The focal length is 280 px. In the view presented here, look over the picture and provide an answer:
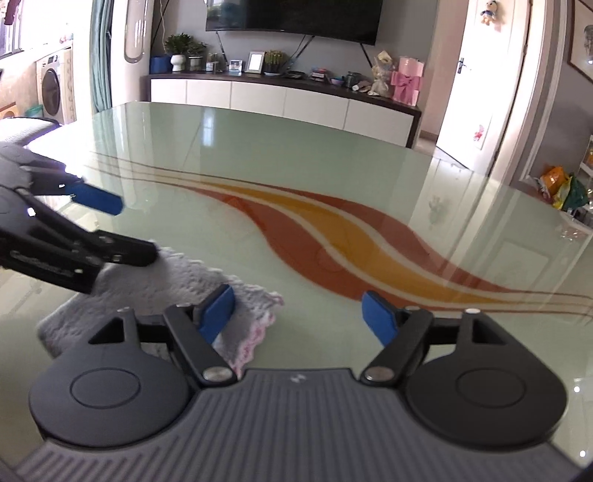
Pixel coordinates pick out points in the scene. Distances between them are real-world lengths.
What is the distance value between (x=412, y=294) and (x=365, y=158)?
0.892ft

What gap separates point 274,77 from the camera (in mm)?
1569

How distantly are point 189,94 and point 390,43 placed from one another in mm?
1399

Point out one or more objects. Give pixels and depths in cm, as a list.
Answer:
- low white sideboard (282, 108): 155.1 cm
- towel (167, 282): 15.4 cm

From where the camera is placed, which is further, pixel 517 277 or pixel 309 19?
pixel 309 19

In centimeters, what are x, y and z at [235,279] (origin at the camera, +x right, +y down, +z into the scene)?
(-3.8, 2.8, 15.5)

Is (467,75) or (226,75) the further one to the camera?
(467,75)

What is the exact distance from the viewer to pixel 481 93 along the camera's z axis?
1746mm

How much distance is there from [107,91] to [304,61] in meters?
1.69

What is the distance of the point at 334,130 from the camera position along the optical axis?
520 millimetres

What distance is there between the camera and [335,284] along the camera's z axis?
19.6cm

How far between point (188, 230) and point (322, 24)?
5.755 ft

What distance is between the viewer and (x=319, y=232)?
9.65 inches

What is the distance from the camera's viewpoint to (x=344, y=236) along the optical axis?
24.4cm

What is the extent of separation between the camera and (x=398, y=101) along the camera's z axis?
4.745ft

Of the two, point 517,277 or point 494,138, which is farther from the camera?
point 494,138

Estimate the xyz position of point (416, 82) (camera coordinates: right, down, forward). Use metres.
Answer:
(0.686, -0.885, 1.365)

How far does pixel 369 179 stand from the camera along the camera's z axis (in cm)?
35.1
